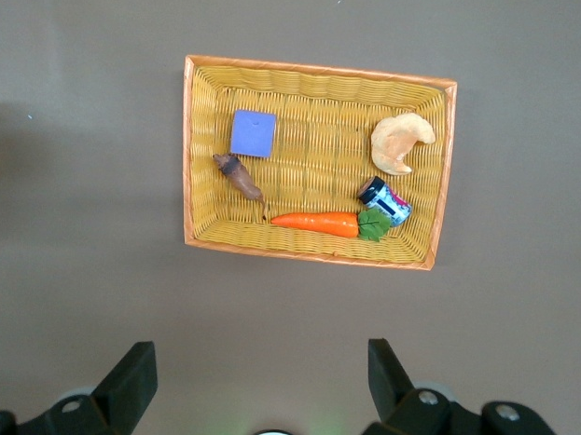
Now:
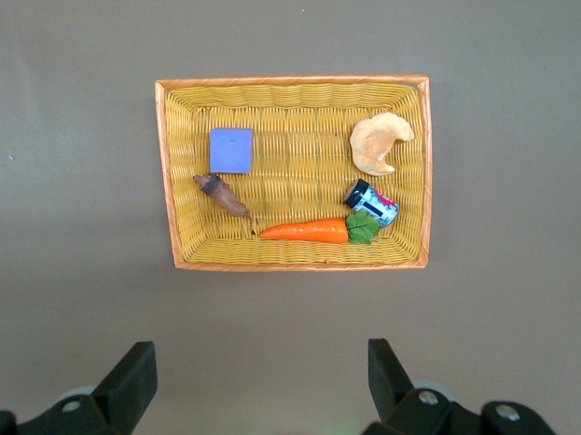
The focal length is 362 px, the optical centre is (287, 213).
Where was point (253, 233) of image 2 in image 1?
[264, 218]
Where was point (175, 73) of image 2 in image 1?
[204, 50]
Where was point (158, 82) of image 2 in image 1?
[188, 56]
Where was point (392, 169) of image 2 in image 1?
[409, 170]
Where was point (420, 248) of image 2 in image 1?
[427, 250]
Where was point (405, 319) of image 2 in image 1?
[403, 319]
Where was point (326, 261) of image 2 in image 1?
[334, 253]
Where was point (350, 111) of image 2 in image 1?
[374, 108]
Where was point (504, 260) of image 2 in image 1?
[508, 272]
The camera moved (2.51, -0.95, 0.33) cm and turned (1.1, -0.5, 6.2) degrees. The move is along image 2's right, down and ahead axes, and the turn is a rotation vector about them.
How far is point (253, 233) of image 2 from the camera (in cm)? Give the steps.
Match in image 1: (264, 218)
Lens distortion: small
Without the rotation = (264, 218) rotated by (-1.1, 0.5, -6.2) degrees = (268, 227)
Shift in x = 268 − 253 = 15 px
Pixels from centre = 268 − 287 = -19 px
Depth = (focal length × move right − pixels from centre × move ahead) ÷ shift = (362 × 2.51 − (-19) × 0.33) ÷ 15 = (908.62 − (-6.27)) ÷ 15 = 914.89 ÷ 15 = 61.0 cm
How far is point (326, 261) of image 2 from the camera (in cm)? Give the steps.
Match in image 1: (334, 253)
Lens distortion: small
Without the rotation = (334, 253) rotated by (-1.1, 0.5, -6.2) degrees = (342, 255)
Shift in x = 342 − 326 = 16 px
Pixels from centre = 342 − 287 = 55 px
Depth = (focal length × move right − pixels from centre × move ahead) ÷ shift = (362 × 2.51 − 55 × 0.33) ÷ 16 = (908.62 − 18.15) ÷ 16 = 890.47 ÷ 16 = 55.7 cm
